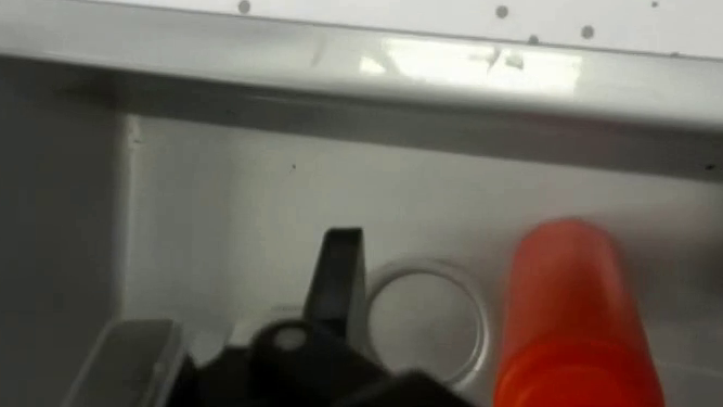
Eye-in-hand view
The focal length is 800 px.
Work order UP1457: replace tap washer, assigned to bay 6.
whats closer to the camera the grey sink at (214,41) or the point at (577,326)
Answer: the point at (577,326)
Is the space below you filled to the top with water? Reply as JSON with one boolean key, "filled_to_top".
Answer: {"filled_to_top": false}
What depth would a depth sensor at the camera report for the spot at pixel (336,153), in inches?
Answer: 8.9 inches
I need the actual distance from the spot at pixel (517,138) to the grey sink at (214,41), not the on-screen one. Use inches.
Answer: 3.3 inches
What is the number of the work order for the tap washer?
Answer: The work order number is UP1457.
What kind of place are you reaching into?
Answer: I'm reaching into a grey metal basin that looks like a sink.
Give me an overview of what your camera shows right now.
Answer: I'm looking down into a grey metal basin that looks like a sink, with a round drain-like ring at the bottom and a pale, spotted surface beyond its rim. A bright orange-red, rounded object is on the right, and black and grey parts of my gripper show at the lower left.
